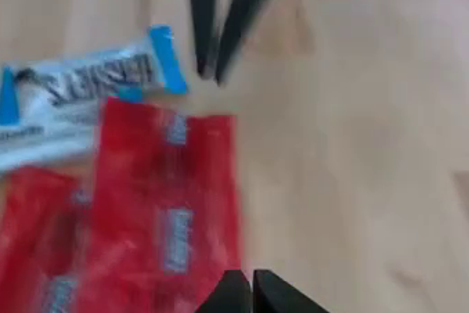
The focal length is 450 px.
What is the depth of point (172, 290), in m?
0.16
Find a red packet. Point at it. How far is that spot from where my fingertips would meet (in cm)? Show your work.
Where the fingertips would meet: at (261, 295), depth ≈ 10.9 cm
Red packet: at (165, 233), depth ≈ 17.1 cm
Ahead = object depth − fingertip depth = 17.1 − 10.9 = 6.2 cm
Right of the fingertips ≈ -3.0 cm
Down from the fingertips ≈ -1.3 cm
Straight-line distance = √(ahead² + right² + down²) = √(6.2² + (-3.0)² + (-1.3)²) = 7.0 cm
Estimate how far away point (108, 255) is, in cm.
16.5
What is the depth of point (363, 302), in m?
0.16
